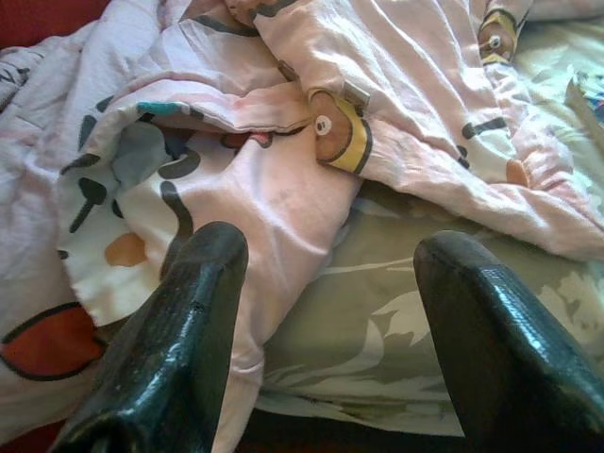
more remote of the spot at pixel x=332, y=180 and the spot at pixel x=565, y=83 = spot at pixel x=565, y=83
camera range to the spot at pixel x=431, y=296 (meters) = 0.094
the spot at pixel x=194, y=47 depth estimate (meters) = 0.322
depth of the spot at pixel x=443, y=16 (meters) = 0.322
